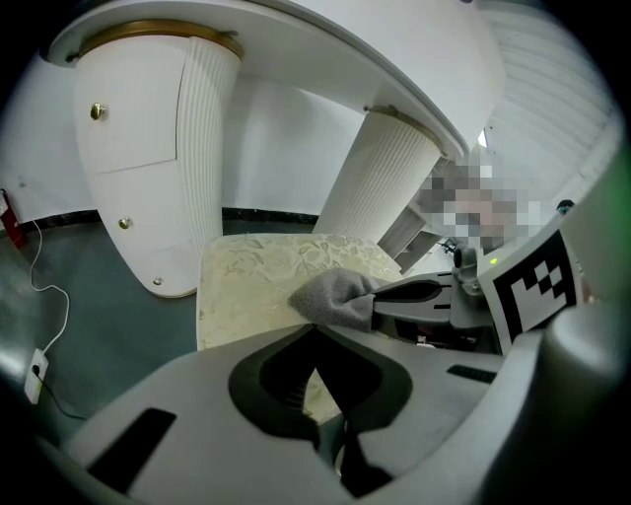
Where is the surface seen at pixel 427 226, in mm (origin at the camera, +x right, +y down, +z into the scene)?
(807, -181, 902)

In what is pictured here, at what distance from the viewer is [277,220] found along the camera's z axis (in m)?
0.952

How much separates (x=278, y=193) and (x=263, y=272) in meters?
0.756

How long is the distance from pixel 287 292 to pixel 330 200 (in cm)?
48.1

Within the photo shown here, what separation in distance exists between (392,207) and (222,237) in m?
0.506

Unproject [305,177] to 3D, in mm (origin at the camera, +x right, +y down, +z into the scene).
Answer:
(-49, -428, 798)

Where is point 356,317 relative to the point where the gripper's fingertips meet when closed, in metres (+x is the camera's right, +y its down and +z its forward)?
(0.032, 0.009, 0.022)

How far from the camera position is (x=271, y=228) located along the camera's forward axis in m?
0.907

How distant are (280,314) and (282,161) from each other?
0.769m

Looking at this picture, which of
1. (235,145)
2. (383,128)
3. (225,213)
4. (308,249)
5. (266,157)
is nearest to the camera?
(308,249)

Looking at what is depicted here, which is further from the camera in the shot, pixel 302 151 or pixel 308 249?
pixel 302 151

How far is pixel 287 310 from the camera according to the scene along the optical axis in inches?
5.83

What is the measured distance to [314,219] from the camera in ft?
3.478

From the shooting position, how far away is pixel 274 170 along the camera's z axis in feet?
2.321

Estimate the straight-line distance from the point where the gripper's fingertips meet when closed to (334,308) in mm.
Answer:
34

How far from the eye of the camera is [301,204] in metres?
0.932

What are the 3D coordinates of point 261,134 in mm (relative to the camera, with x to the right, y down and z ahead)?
(-236, -532, 553)

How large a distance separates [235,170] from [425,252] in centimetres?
175.7

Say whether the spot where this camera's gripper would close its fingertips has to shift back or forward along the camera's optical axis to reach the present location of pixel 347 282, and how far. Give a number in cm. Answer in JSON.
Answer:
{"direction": "forward", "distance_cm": 6.5}

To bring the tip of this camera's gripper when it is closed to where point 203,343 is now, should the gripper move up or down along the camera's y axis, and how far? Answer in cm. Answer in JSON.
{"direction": "down", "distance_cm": 2.9}

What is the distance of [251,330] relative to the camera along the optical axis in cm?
12.2

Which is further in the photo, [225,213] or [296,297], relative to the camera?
[225,213]

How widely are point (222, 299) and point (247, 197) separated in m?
0.772

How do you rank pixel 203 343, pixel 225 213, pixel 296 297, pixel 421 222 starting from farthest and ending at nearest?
pixel 421 222
pixel 225 213
pixel 296 297
pixel 203 343

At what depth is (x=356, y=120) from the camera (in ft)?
2.037

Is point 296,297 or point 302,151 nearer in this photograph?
point 296,297

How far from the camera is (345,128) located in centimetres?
64.4
